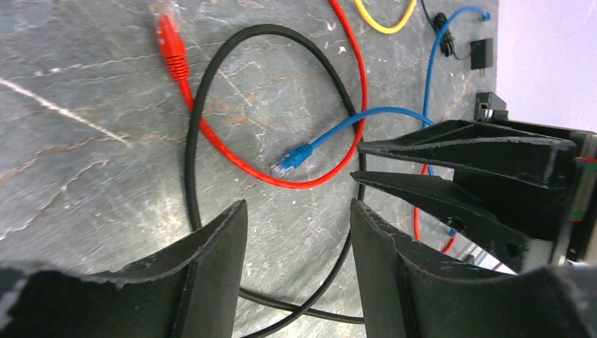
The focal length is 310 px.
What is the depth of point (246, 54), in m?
0.226
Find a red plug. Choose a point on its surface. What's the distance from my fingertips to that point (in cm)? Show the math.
Where the fingertips would meet: pixel (299, 208), depth ≈ 14.9 cm
Red plug: pixel (170, 41), depth ≈ 17.7 cm
Ahead = object depth - fingertip depth = 17.7 - 14.9 = 2.8 cm
Right of the fingertips ≈ -7.5 cm
Down from the fingertips ≈ -9.3 cm
Total distance = √(ahead² + right² + down²) = √(2.8² + (-7.5)² + (-9.3)²) = 12.3 cm
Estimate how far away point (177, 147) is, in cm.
19.8
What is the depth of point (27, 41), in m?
0.145
